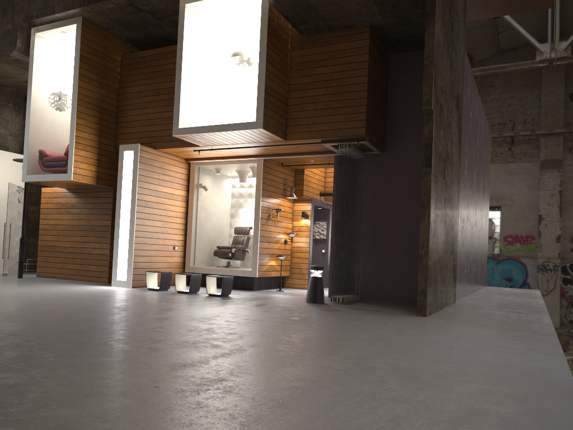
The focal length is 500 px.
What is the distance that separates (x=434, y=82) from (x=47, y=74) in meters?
8.86

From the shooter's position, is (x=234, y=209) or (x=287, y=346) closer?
(x=287, y=346)

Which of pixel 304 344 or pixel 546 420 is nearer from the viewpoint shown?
pixel 546 420

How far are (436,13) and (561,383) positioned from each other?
20.0ft

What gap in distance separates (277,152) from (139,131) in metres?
3.22

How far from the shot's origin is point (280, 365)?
3.86 m

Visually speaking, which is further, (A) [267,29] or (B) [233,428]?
(A) [267,29]

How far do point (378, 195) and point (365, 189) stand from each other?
1.00ft

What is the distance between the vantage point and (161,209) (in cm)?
1133

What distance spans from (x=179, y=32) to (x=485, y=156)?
448 inches

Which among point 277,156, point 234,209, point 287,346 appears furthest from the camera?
point 234,209

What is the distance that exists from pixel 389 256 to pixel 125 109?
6850mm

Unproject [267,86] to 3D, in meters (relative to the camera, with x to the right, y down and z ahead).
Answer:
(-0.35, -2.74, 8.88)

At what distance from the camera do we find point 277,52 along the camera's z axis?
9.19 m

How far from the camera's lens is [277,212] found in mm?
11504

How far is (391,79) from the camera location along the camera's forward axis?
10151mm

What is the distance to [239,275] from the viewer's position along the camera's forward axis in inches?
447

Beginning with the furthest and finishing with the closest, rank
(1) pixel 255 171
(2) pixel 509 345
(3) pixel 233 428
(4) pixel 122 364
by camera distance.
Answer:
(1) pixel 255 171 > (2) pixel 509 345 > (4) pixel 122 364 > (3) pixel 233 428

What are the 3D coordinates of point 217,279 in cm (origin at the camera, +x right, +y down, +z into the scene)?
(-164, 94, 1186)

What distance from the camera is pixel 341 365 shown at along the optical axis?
13.0 feet

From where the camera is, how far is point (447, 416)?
9.15ft

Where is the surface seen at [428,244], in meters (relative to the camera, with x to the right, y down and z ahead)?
(2.21, 0.07, 7.72)

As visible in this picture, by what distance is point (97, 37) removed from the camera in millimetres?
10981
